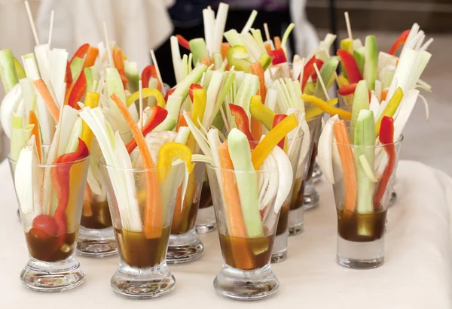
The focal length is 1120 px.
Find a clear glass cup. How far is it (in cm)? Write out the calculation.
Position in the image: (53, 222)
Edge pixels: (48, 146), (51, 290)
Size in pixels = √((51 − 48)² + (290 − 146)²) = 144 px
True size ≈ 10.9 cm
Distance from the camera = focal length × true size ÷ size in pixels = 1120 × 10.9 ÷ 144 = 84.8 cm
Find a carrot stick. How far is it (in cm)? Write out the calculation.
Position in the image: (150, 176)
Edge pixels: (115, 93), (160, 234)
Size in pixels = √((160 − 115)² + (234 − 93)²) = 148 px
True size ≈ 10.8 cm
Distance from the camera = focal length × true size ÷ size in pixels = 1120 × 10.8 ÷ 148 = 81.7 cm
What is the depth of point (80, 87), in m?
0.963
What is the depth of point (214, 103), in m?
0.893
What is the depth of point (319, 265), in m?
0.904
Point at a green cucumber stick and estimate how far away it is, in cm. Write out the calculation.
Position in the image: (369, 153)
Edge pixels: (364, 110), (364, 234)
Size in pixels = 234 − 110 = 124 px
True size ≈ 9.6 cm
Distance from the camera = focal length × true size ÷ size in pixels = 1120 × 9.6 ÷ 124 = 86.7 cm
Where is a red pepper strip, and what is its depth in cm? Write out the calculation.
Position in the image: (391, 154)
Edge pixels: (377, 210), (390, 117)
Size in pixels = √((390 − 377)² + (210 − 117)²) = 94 px
True size ≈ 7.2 cm
Distance from the camera = focal length × true size ÷ size in pixels = 1120 × 7.2 ÷ 94 = 85.8 cm
